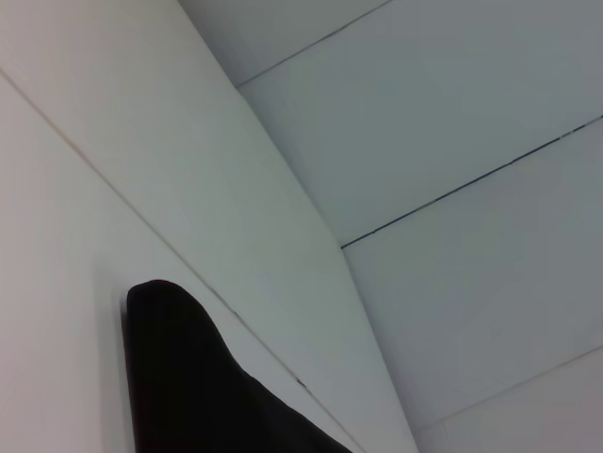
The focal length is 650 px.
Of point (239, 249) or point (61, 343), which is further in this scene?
point (239, 249)

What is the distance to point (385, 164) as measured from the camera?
1.142 metres

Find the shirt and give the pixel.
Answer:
(199, 399)

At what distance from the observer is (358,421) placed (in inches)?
26.55

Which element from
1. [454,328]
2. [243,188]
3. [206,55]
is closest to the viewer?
[243,188]

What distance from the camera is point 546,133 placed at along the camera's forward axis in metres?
1.138

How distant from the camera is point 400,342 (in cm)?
105.9

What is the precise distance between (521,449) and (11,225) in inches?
32.09

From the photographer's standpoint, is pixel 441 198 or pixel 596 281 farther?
pixel 441 198

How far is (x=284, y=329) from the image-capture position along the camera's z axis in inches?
22.40

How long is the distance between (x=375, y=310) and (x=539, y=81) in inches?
18.39

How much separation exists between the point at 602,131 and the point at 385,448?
69.9cm

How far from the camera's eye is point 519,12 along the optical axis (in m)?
1.038

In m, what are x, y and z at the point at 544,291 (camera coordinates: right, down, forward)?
(0.371, 0.099, 1.010)

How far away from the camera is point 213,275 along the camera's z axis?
1.506 feet

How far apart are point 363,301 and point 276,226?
41.8 cm

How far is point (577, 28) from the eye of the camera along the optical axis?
1.059 metres

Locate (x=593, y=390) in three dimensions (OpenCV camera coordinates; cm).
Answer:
(39.6, 22.2, 90.0)
